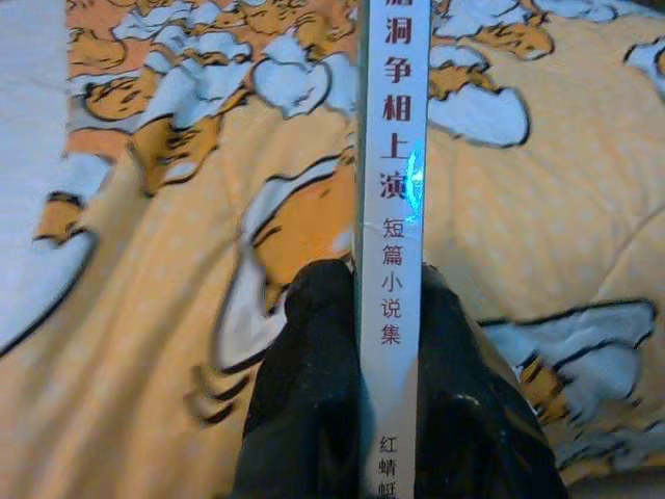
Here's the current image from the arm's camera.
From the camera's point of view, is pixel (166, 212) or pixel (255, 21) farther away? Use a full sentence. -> Measured from the camera, the farther of pixel (255, 21) and pixel (166, 212) is pixel (255, 21).
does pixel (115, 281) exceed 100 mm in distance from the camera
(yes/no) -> Yes.
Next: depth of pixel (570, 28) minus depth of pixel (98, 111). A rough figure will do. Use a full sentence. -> The extra depth of pixel (570, 28) over pixel (98, 111) is 93 mm.
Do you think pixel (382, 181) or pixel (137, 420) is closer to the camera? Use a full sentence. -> Comparing pixel (382, 181) and pixel (137, 420), the smaller distance from the camera belongs to pixel (382, 181).
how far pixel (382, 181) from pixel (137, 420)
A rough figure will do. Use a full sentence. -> The estimated distance from pixel (137, 420) to pixel (382, 181) is 263 mm.
